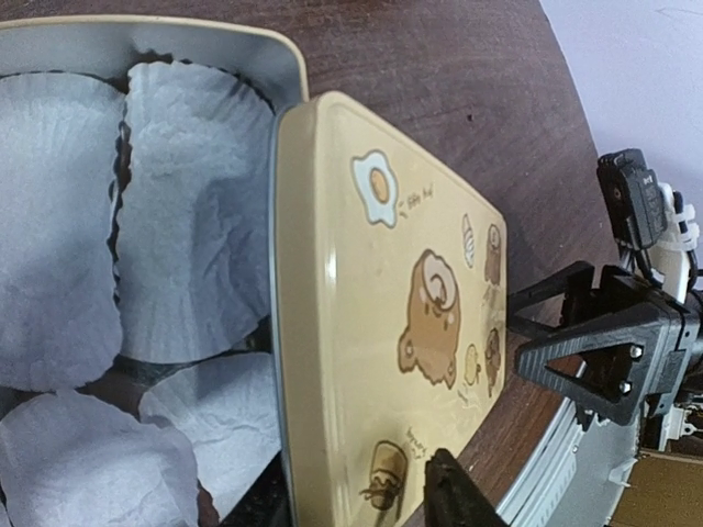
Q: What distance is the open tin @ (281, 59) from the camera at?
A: 9.9 cm
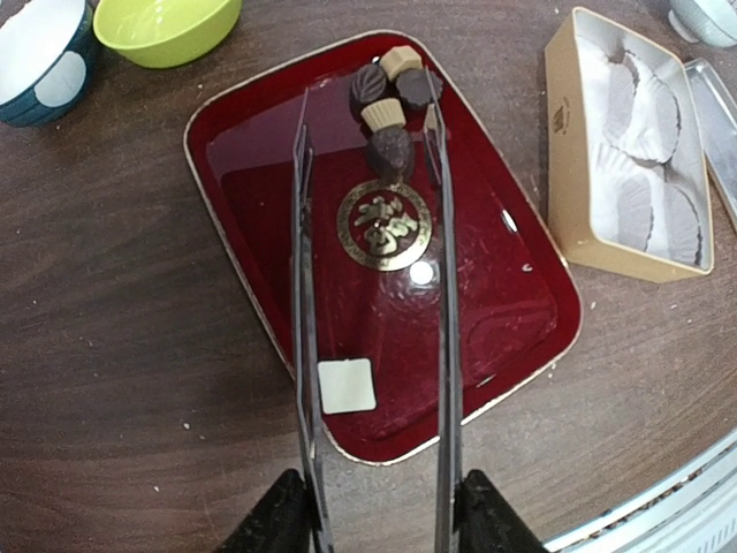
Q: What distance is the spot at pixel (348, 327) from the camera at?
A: 21.7 cm
